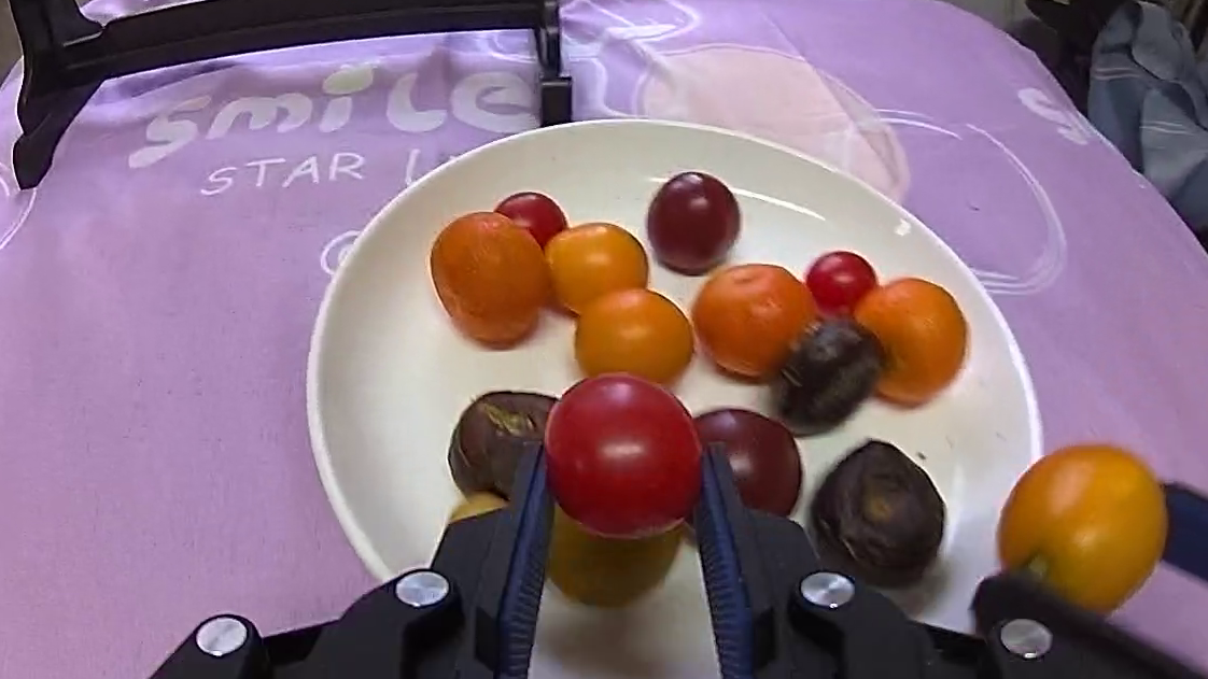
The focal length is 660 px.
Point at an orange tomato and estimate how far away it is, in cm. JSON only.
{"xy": [483, 262], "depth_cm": 21.2}
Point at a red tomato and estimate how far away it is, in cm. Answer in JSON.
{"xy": [621, 441], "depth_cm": 10.8}
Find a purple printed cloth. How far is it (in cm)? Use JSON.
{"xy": [107, 368], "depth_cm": 20.6}
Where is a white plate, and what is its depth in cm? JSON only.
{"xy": [394, 373], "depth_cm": 21.5}
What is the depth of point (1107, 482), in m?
0.094
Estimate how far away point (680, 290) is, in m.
0.266
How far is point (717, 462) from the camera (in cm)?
11.1
